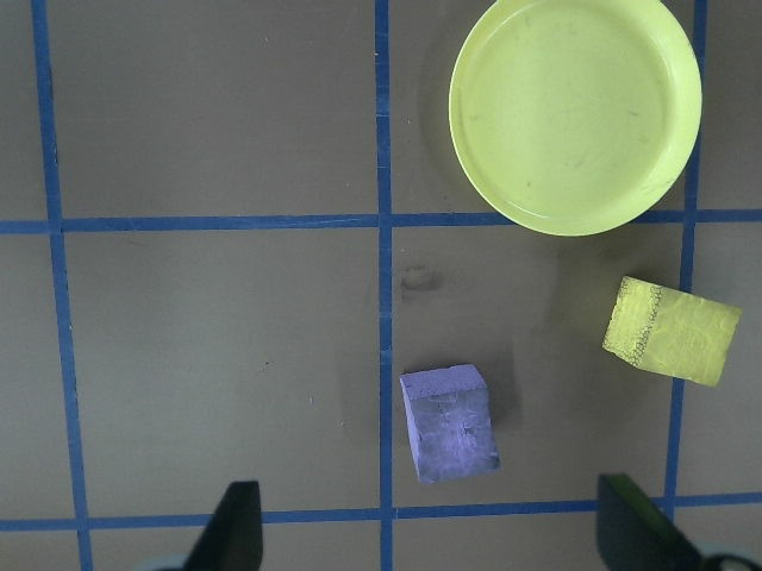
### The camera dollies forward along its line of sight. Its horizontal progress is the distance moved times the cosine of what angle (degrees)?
81°

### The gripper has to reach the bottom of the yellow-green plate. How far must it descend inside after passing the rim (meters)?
0.015 meters

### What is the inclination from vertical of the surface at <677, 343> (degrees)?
89°

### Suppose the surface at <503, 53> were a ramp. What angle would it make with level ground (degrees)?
5°

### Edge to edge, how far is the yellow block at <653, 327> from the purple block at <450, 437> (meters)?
0.102 meters

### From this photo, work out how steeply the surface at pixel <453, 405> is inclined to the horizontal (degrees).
1°

